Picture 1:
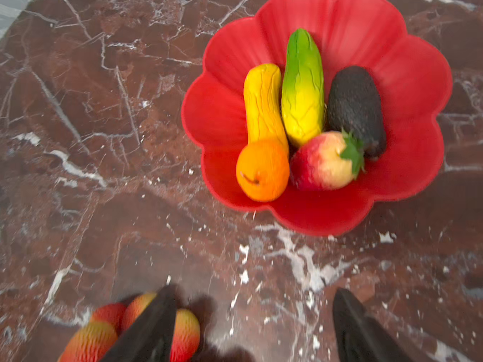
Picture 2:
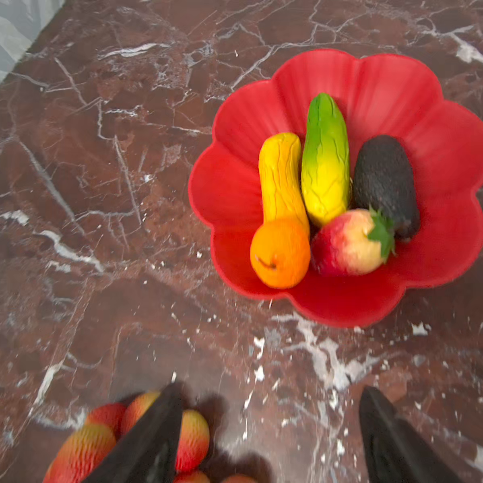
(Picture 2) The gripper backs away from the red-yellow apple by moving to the left.
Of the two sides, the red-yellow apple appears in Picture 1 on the right.
